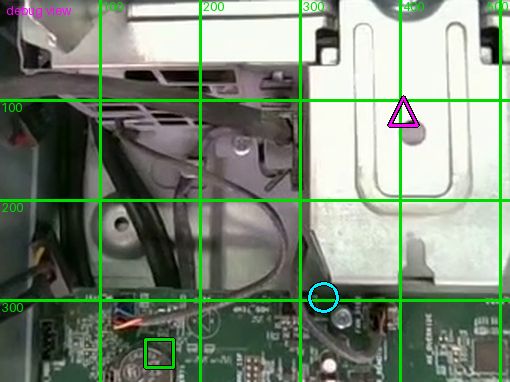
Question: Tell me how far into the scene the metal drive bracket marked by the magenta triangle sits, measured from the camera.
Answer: Somewhere near 14.1 centimeters.

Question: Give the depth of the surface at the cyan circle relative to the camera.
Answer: That's 22.3 centimeters.

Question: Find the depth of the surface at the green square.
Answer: It's about 22.1 centimeters away.

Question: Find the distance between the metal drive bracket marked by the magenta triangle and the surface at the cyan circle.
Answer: Estimated: 10.0 centimeters.

